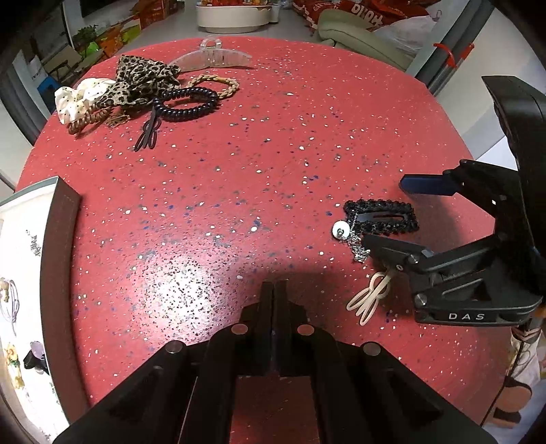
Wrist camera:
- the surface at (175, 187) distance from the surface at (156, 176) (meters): 0.02
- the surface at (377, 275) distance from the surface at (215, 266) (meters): 0.12
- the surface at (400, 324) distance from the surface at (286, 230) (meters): 0.12
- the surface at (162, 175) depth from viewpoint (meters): 0.14
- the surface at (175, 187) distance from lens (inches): 6
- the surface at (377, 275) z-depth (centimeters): 14
